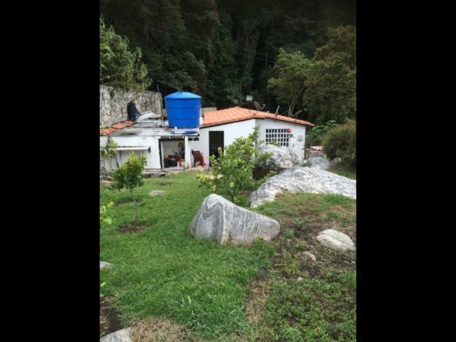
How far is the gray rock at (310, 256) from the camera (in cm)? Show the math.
Endpoints: (302, 252), (316, 261)
Actual span ≈ 24.8 cm
Apparent span = √((316 - 302)² + (261 - 252)²) = 17 px
Focal length ≈ 320 px
Distance from the camera = focal length × actual span / apparent span = 320 × 24.8 / 17 = 466.8 cm
